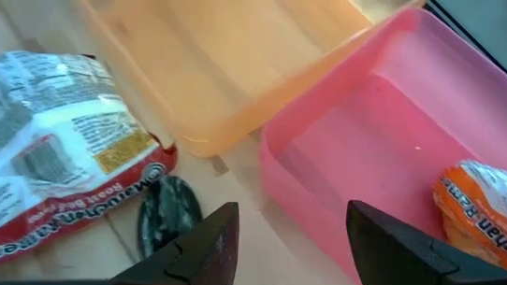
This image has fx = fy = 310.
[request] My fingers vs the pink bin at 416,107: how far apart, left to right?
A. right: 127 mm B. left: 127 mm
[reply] A.
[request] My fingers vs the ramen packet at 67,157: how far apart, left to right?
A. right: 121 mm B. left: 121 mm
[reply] B.
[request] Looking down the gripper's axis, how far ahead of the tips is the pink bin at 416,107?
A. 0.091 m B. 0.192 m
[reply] B.
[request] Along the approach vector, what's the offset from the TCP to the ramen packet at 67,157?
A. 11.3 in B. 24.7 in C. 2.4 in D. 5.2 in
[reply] C.
